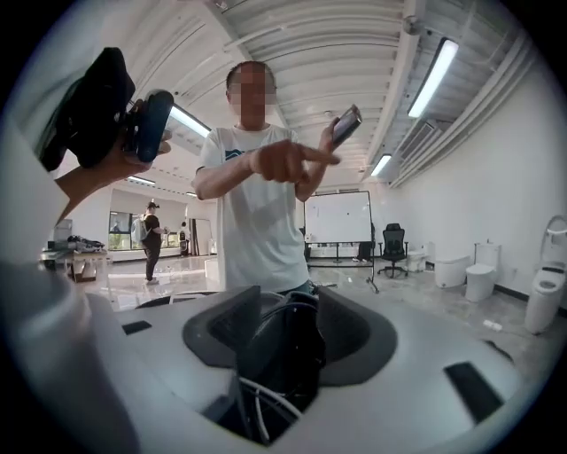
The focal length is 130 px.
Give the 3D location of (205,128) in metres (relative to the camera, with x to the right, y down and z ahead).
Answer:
(-1.230, -1.449, 1.598)

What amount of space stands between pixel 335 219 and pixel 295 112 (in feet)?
6.32

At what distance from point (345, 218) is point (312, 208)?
2.076 ft

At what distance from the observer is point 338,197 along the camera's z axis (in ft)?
7.64

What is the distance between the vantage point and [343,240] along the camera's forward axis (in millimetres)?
2228

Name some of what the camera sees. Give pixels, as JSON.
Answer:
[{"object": "white shirt", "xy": [258, 205]}]

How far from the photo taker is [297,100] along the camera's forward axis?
1546 millimetres

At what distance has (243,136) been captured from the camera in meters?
0.44

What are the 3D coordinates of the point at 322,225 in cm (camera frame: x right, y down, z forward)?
(64.7, 3.8, 236.4)

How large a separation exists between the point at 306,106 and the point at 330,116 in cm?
47.1

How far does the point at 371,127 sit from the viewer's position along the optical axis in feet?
6.30

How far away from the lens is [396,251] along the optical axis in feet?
8.52

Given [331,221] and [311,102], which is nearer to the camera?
[311,102]

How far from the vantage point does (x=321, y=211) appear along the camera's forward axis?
239.7 cm

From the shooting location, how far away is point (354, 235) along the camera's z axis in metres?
2.18

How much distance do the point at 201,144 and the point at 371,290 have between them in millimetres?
4388
